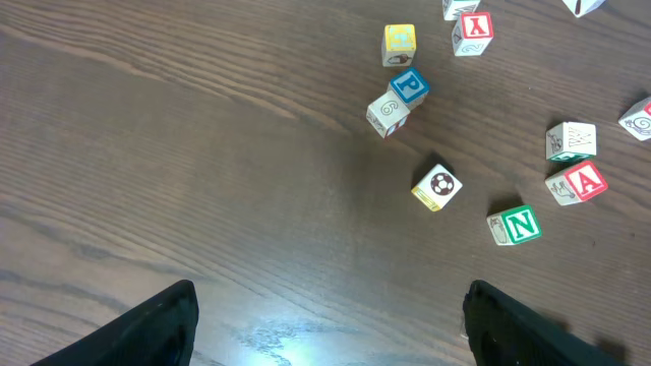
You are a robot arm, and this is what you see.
Query: Would you say the yellow-topped cube at pixel 399,40 is to the right of my fingertips?
Options: No | Yes
Result: Yes
Query: The spot occupied by the blue-lettered cube at pixel 410,85 is where the yellow-topped cube at pixel 399,40 needs to end up; what move in the camera's left/right, up/down and forward/back directions gets it there?
Options: right: 0.8 centimeters, up: 5.0 centimeters, back: 1.1 centimeters | right: 0.8 centimeters, down: 5.0 centimeters, back: 1.1 centimeters
Result: right: 0.8 centimeters, down: 5.0 centimeters, back: 1.1 centimeters
